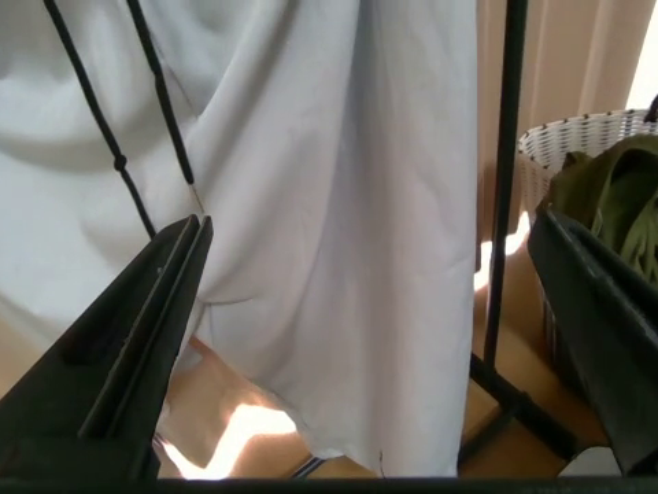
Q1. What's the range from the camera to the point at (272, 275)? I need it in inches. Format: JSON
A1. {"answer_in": 12.7}

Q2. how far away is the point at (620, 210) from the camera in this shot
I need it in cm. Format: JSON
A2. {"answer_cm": 52.2}

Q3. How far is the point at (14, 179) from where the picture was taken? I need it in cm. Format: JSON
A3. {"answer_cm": 32.8}

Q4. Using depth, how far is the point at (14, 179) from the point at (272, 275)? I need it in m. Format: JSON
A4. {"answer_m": 0.203}

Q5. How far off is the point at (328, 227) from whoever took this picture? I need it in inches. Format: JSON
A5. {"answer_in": 11.9}

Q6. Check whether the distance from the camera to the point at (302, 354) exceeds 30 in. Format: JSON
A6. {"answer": false}

